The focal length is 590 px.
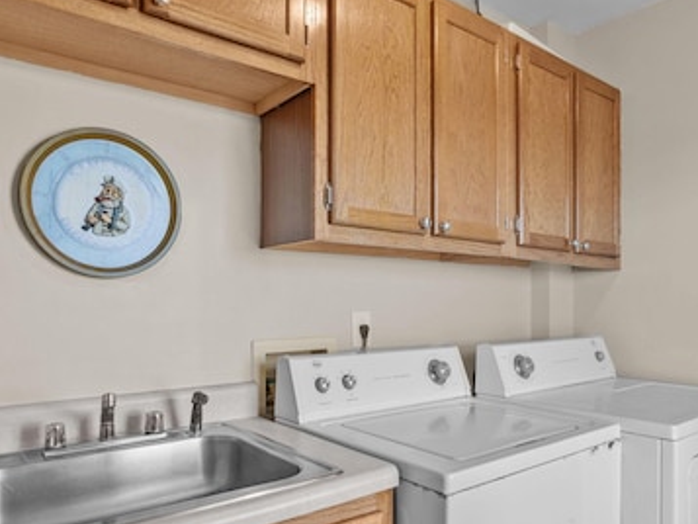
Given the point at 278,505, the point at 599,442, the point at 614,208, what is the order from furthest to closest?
the point at 614,208, the point at 599,442, the point at 278,505

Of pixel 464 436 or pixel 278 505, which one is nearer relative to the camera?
pixel 278 505

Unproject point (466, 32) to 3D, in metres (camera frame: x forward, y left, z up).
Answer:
(1.95, -0.40, 0.77)

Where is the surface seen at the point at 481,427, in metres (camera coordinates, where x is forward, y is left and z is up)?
(1.61, -0.37, -0.46)

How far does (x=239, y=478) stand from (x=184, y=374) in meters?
0.34

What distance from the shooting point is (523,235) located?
2.11m

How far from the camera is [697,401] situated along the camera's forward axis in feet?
6.41

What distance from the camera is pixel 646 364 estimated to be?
2.48 meters

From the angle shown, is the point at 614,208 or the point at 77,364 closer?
the point at 77,364

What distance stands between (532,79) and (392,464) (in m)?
1.56

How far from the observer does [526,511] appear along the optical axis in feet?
4.43

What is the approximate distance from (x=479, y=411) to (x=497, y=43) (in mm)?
1266

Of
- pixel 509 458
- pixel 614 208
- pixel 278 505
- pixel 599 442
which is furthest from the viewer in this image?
pixel 614 208

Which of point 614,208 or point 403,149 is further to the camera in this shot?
point 614,208

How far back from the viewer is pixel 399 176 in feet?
5.70

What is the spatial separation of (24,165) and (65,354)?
473mm

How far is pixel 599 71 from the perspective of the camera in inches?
107

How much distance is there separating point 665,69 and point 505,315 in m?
1.26

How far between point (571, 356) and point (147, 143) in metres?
1.77

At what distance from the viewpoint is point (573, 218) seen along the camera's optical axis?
7.64ft

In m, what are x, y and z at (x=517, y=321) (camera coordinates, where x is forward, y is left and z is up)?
(2.67, -0.78, -0.28)

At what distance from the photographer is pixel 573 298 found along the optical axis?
2.78 metres

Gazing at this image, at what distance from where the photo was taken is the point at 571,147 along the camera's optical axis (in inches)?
91.9
